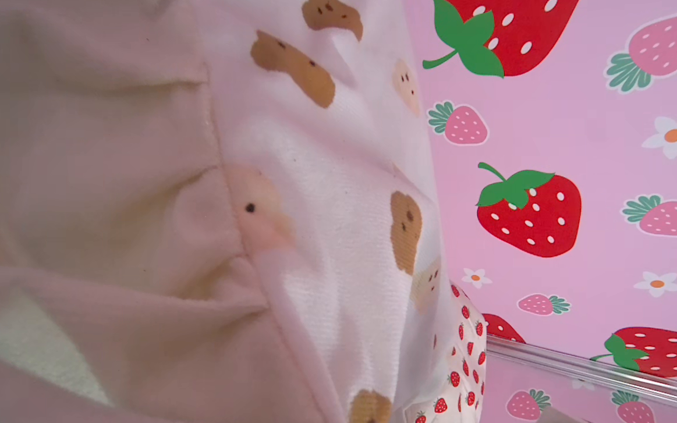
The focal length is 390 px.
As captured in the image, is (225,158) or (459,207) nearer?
(225,158)

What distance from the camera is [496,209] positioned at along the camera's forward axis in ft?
2.309

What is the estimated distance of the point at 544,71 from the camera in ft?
1.764

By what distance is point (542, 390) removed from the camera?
0.840 meters

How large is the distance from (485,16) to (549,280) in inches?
18.72

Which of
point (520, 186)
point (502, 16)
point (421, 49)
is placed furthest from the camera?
point (520, 186)

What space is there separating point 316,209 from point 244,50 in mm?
63

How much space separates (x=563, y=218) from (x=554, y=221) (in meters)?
0.016

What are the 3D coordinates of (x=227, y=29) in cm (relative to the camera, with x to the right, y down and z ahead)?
(-4.1, -6.1, 14.9)

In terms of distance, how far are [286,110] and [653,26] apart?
51.0 centimetres

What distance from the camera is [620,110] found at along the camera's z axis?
0.526m

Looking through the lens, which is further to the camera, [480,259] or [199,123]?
[480,259]

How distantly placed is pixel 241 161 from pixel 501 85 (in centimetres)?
53.8

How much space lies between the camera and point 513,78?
0.560 m

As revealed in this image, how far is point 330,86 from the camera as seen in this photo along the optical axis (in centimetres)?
17.8

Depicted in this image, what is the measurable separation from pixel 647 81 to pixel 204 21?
0.553m

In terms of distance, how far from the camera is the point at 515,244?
735 millimetres

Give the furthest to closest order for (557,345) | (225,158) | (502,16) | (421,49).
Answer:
(557,345)
(421,49)
(502,16)
(225,158)

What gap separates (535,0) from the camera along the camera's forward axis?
49.4 centimetres

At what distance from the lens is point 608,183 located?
589mm

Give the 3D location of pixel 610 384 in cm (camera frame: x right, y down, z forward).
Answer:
(58.7, 35.1, 81.5)

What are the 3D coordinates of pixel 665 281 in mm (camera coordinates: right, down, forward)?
(543, 112, 645)

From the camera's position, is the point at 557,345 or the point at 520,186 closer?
the point at 520,186
